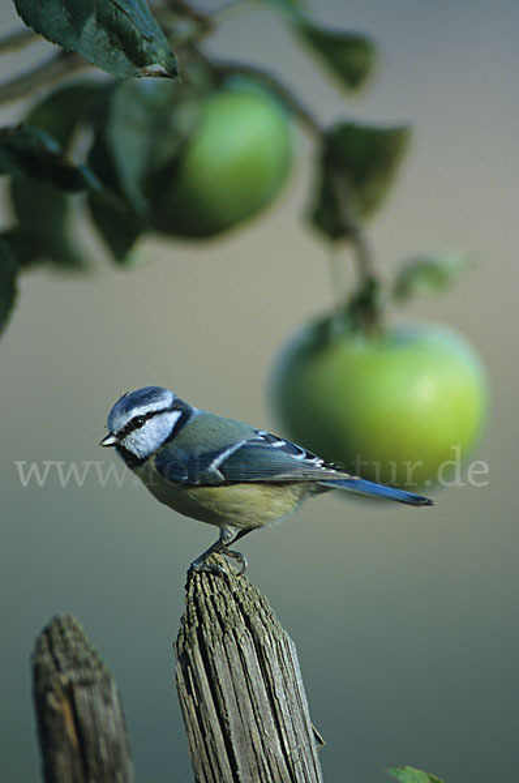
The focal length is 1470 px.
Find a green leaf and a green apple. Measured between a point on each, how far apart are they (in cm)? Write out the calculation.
Green leaf: at (137, 154), depth ~ 53.7 cm
Green apple: at (384, 399), depth ~ 57.0 cm
Gap in the image plane ~ 12.9 cm
Depth gap = 57.0 - 53.7 = 3.3 cm
Straight-line distance = sqrt(gap in the image plane**2 + depth gap**2) = sqrt(12.9**2 + 3.3**2) = 13.3 cm
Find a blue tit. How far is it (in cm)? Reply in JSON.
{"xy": [223, 467], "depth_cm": 43.1}
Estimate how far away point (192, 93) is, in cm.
56.7
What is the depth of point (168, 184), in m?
0.557
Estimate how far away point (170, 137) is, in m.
0.551
